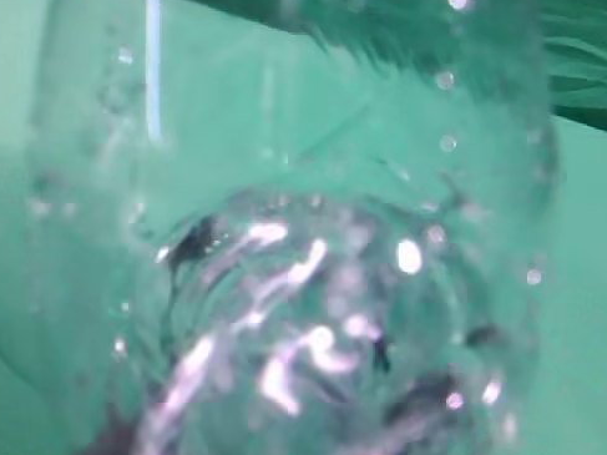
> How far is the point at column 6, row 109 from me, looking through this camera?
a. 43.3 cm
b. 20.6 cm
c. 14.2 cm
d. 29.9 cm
a. 43.3 cm
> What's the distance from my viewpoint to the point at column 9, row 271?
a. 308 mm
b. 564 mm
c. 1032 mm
a. 308 mm
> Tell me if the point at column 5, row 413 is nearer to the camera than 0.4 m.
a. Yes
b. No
a. Yes
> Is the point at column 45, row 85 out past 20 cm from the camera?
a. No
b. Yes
b. Yes
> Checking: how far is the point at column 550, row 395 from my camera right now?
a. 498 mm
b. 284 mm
b. 284 mm
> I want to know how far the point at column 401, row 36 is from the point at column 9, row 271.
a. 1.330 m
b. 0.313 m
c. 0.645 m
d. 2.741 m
b. 0.313 m
